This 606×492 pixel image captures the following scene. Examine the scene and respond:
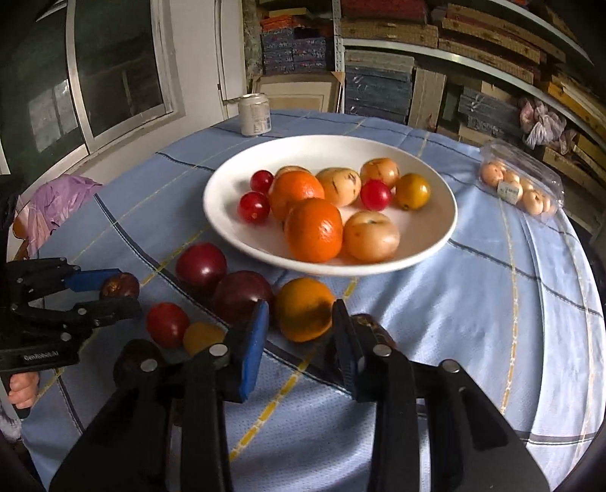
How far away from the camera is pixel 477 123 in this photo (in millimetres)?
779

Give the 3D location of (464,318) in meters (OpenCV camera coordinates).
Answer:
(0.128, 0.053, 0.141)

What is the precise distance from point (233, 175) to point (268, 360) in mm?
208

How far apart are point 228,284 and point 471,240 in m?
0.238

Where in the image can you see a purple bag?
(57, 201)

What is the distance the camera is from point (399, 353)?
0.075 m

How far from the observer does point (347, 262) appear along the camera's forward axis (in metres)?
0.162

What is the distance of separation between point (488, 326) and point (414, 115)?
4.196 ft

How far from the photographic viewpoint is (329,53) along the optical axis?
40.41 inches

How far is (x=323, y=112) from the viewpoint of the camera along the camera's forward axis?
0.562m

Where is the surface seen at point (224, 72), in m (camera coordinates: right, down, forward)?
(-0.491, -1.153, 1.132)

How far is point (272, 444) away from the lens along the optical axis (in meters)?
0.096

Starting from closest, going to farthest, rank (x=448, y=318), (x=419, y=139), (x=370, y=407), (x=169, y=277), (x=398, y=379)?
(x=398, y=379)
(x=370, y=407)
(x=448, y=318)
(x=169, y=277)
(x=419, y=139)

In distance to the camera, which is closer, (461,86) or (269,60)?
(461,86)

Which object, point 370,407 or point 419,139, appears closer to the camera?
point 370,407

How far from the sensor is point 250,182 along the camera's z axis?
243mm

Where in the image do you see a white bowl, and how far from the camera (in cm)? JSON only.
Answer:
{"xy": [436, 227], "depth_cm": 17.8}

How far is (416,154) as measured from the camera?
0.355 metres

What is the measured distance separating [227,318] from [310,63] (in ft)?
5.185
